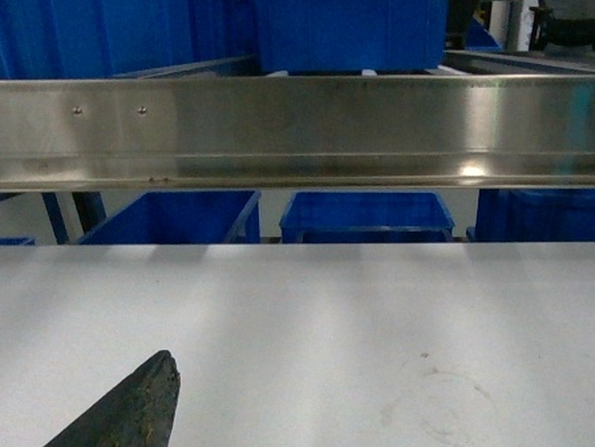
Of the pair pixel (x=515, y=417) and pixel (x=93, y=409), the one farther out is pixel (x=515, y=417).
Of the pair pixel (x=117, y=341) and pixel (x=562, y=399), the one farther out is pixel (x=117, y=341).
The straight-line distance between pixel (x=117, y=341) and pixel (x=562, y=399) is 343 mm.
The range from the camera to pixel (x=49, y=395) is 399 mm.
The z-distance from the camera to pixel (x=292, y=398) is 374 mm.
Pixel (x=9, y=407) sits 393 mm from the camera.
